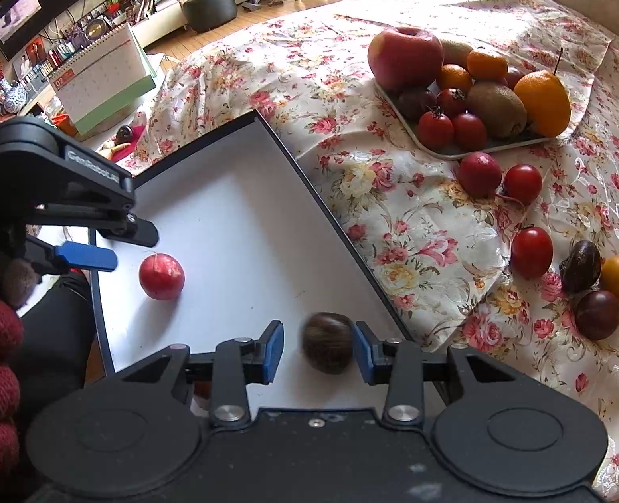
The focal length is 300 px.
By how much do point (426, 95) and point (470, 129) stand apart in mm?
50

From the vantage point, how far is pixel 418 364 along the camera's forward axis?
0.251 ft

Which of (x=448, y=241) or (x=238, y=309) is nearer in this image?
(x=448, y=241)

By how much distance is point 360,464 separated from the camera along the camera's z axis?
1.67 inches

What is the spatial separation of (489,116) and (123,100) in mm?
768

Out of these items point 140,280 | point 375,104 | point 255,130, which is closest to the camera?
point 140,280

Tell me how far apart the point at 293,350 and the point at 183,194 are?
19.6cm

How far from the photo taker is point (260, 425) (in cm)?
5.3

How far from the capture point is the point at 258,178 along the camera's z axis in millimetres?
277

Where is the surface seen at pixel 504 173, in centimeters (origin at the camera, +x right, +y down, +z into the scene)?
(17.0, -6.9, 21.4)

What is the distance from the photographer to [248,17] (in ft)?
5.468

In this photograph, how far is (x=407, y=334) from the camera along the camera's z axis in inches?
6.79

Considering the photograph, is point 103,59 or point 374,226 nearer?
point 374,226

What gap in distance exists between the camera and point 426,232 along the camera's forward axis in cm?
20.3

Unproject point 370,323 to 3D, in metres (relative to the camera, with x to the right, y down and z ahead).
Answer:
(0.042, 0.050, 0.200)

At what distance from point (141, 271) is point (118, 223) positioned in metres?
0.088

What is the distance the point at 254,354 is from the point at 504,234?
7.59 inches

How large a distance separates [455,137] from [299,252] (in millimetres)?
166

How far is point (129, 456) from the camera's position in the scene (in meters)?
0.038

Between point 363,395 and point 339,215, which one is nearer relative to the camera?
point 363,395

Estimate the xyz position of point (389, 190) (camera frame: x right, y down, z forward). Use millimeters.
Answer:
(60, -46, 216)

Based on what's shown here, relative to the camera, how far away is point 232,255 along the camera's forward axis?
247mm

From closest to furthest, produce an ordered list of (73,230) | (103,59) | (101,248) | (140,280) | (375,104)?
1. (101,248)
2. (140,280)
3. (375,104)
4. (73,230)
5. (103,59)
